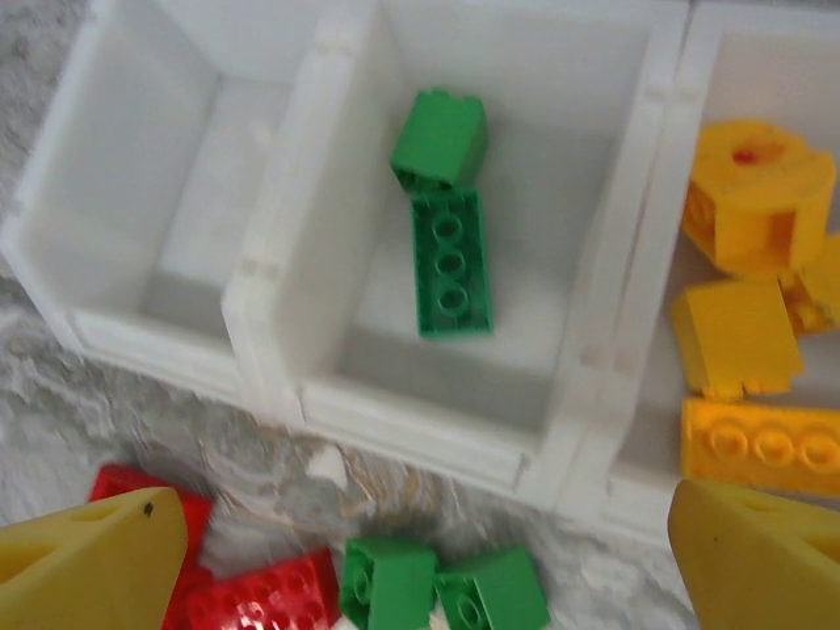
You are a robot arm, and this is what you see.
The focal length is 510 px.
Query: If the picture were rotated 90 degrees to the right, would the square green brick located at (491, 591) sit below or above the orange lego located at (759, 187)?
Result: above
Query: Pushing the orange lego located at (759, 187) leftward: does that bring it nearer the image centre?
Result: yes
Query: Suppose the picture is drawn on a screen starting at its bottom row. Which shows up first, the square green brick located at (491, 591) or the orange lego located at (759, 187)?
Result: the square green brick
